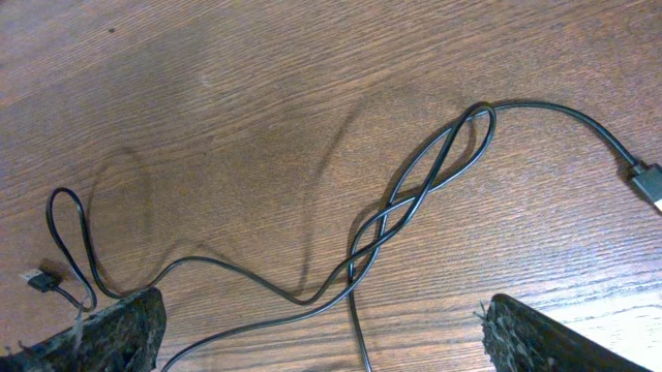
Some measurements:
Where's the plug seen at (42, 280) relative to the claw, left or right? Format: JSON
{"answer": "left"}
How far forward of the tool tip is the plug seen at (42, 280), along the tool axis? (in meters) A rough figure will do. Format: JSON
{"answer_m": 0.14}
